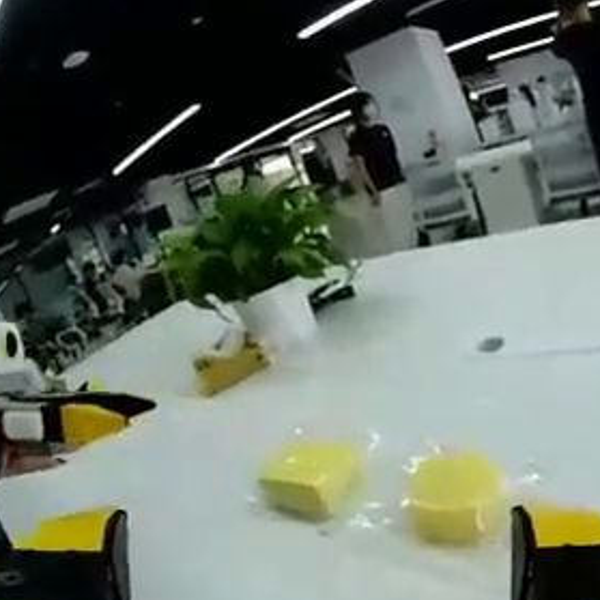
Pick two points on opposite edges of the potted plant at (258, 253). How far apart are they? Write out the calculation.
Physical size ~ 26.1 cm
Edge pixels: (231, 304), (295, 188)
Size in the image = sqrt((295 - 231)**2 + (304 - 188)**2) = 132 px
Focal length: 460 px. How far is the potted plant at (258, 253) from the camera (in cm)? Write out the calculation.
Distance from the camera = focal length * physical size / size in the image = 460 * 26.1 / 132 = 91.0 cm
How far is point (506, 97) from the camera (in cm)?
513.4
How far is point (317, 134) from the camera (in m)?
5.309
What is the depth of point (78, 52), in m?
2.800
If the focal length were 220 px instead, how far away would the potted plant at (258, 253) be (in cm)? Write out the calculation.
Distance from the camera = focal length * physical size / size in the image = 220 * 26.1 / 132 = 43.5 cm
